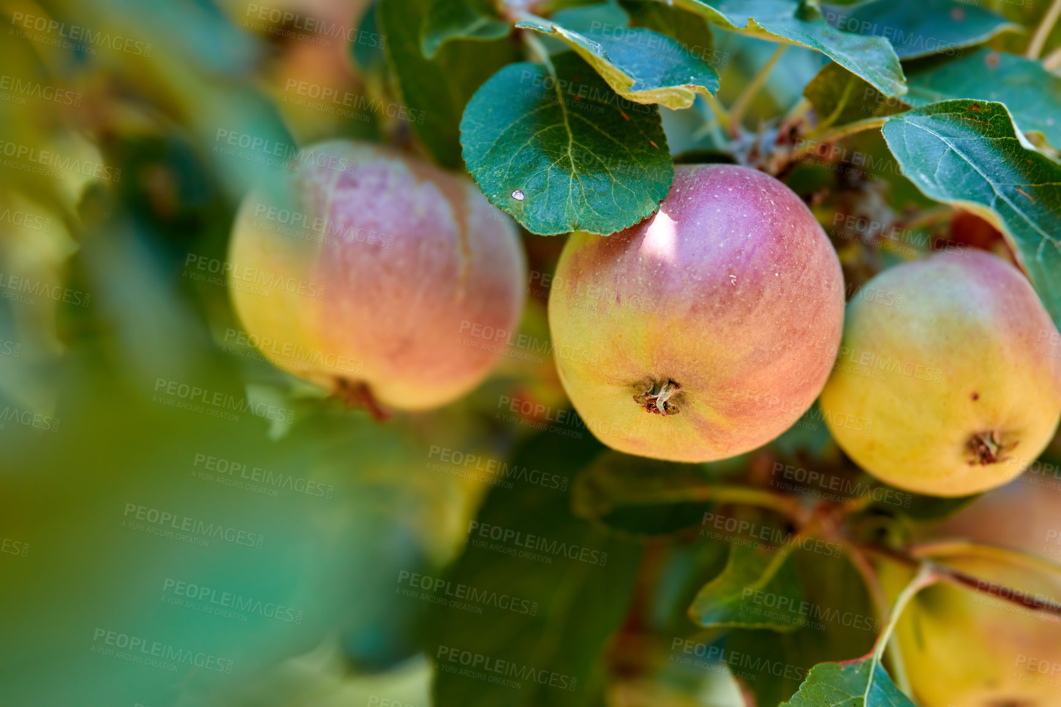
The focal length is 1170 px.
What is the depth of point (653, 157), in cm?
27.2
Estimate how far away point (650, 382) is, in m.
0.27
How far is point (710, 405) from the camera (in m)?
0.26
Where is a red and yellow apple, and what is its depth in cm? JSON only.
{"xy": [699, 317], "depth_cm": 25.5}
